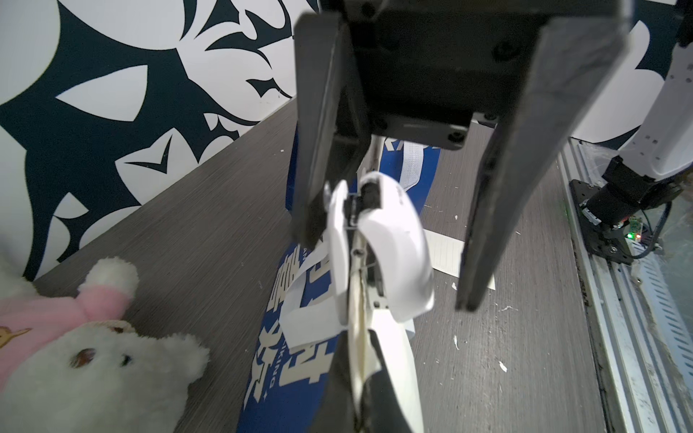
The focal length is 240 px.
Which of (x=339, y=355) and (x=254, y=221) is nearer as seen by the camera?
(x=339, y=355)

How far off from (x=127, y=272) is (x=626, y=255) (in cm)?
75.2

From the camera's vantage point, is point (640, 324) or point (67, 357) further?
point (640, 324)

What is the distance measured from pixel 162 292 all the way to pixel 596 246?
2.293ft

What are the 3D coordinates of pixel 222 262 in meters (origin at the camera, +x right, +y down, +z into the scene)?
(-0.192, 0.074, 0.355)

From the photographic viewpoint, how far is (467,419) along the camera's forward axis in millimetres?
269

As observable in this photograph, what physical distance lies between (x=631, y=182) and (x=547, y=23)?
52.9 cm

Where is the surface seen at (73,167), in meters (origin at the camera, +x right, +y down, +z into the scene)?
(-0.376, -0.051, 0.325)

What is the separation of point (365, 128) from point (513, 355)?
35.4 cm

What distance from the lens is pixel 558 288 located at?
0.386 m

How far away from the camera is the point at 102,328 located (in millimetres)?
212

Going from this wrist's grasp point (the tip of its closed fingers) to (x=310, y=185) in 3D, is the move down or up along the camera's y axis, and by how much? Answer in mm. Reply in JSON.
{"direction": "up", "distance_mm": 58}

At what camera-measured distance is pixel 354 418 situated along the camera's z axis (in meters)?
0.058

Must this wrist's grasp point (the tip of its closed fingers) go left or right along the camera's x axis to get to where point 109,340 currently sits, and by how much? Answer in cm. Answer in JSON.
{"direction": "left", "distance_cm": 20.6}

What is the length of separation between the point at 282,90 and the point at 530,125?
0.702 metres

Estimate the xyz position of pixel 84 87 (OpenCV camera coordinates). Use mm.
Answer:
(-348, -146, 313)

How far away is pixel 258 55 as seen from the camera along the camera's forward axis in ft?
1.816

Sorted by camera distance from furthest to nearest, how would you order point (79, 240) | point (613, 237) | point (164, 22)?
point (613, 237) > point (164, 22) > point (79, 240)

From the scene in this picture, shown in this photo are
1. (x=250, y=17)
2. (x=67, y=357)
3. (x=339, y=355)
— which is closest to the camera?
(x=339, y=355)

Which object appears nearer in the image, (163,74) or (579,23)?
(579,23)

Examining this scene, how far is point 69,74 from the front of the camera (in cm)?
29.7

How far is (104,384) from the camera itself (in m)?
0.183

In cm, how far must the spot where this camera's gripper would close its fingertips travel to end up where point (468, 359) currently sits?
28.9

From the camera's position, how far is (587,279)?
0.400 m

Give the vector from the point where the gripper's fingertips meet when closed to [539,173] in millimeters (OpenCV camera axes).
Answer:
(48, -59, -32)

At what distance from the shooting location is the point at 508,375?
30.1 centimetres

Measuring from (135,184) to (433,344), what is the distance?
0.512 metres
